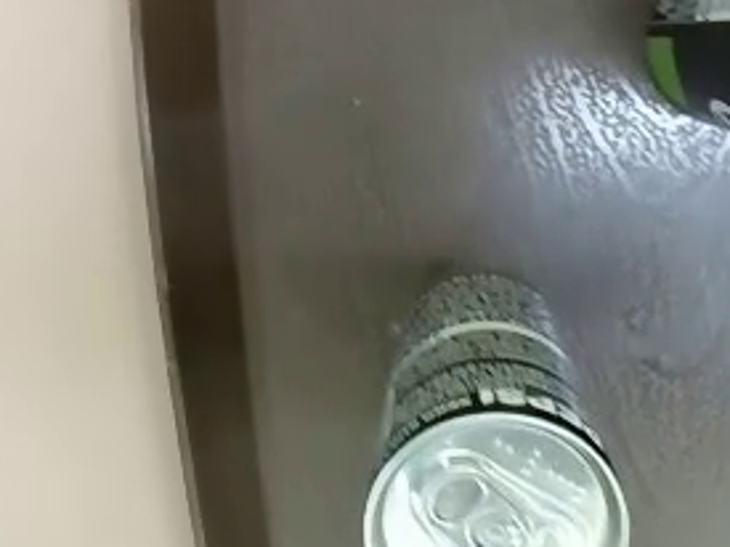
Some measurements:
What is the distance between the camera and pixel (152, 306) (millimetres)? -> 298
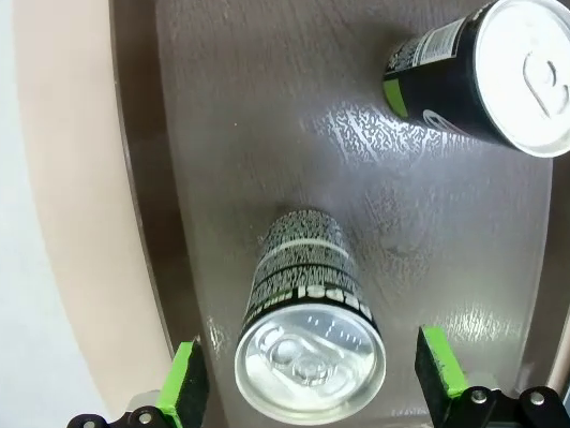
What is the distance between the camera and the Pepsi can located at (309, 319) (millimetres)? -> 118
